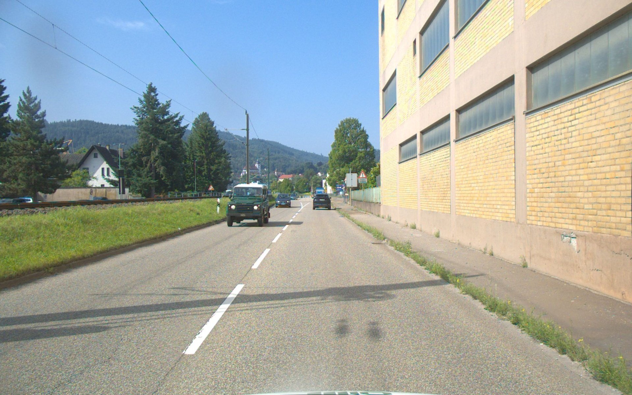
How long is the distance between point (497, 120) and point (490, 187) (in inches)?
59.8

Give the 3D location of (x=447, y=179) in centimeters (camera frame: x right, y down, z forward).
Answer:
(400, -43, 1684)

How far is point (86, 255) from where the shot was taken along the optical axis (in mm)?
11814

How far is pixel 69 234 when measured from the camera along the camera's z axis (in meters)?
13.3

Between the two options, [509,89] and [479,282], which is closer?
[479,282]

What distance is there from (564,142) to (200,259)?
8116mm

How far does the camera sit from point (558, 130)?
9147 millimetres

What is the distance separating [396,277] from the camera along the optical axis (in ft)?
32.8

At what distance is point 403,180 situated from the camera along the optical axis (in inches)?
991

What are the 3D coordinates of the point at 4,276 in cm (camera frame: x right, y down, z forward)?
(-514, 127, 861)

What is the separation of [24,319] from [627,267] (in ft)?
25.8

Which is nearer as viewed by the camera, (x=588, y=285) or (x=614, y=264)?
(x=614, y=264)

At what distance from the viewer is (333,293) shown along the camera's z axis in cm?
835

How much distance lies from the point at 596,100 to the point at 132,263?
9.66 meters

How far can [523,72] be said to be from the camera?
10.7m

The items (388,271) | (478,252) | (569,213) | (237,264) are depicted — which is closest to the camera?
(569,213)

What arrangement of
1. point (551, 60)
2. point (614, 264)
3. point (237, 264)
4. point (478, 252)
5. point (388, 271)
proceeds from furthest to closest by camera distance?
point (478, 252), point (237, 264), point (388, 271), point (551, 60), point (614, 264)

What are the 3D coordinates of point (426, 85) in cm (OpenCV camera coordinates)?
(392, -387, 1983)

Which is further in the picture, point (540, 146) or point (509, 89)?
point (509, 89)

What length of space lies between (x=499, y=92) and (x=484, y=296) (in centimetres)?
642

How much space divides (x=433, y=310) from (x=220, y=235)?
43.9 feet

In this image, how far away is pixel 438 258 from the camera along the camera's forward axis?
12056 millimetres

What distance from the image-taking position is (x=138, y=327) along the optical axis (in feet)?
20.1
